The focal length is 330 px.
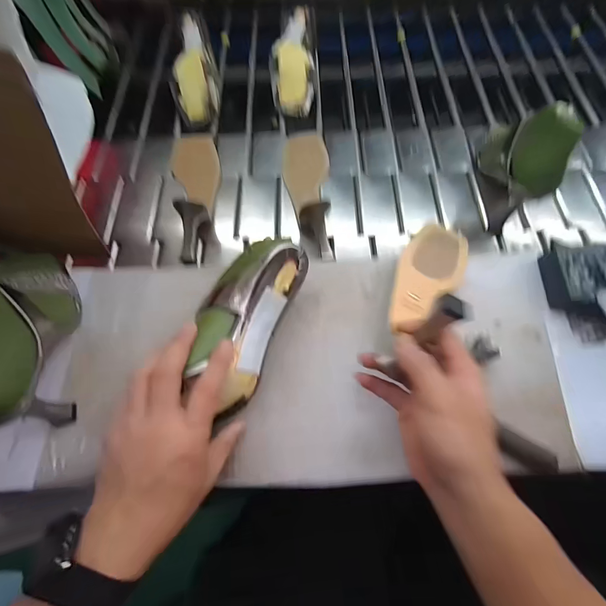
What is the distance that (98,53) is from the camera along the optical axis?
22.61 inches

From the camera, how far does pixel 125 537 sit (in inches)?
9.19

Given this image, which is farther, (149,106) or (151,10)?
(151,10)

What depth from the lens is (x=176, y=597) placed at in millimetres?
372

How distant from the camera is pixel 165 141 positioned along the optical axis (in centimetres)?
60.6

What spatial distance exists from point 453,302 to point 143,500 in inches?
10.93

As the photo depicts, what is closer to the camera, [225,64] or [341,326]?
[341,326]

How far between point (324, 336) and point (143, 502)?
0.746 ft

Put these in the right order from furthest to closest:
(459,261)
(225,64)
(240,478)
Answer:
1. (225,64)
2. (459,261)
3. (240,478)

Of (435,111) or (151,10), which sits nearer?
(435,111)

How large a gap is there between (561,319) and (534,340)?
0.142ft

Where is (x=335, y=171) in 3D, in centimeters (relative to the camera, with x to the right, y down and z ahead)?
(5.4, -22.2, 56.1)

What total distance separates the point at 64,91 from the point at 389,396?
1.596 ft

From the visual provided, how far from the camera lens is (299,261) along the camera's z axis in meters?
0.347

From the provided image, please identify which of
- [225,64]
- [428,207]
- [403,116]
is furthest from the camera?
[225,64]

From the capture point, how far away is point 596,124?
0.619m

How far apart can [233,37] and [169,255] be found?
0.551m

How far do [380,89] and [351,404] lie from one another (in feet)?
2.018

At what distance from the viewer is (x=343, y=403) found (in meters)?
0.360

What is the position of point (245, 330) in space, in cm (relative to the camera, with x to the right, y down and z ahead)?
(-5.6, 2.6, 31.9)

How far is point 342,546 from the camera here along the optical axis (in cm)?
45.1

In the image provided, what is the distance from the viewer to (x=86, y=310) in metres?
0.406

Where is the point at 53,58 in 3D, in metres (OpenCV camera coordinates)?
(-0.361, -0.353, 0.481)
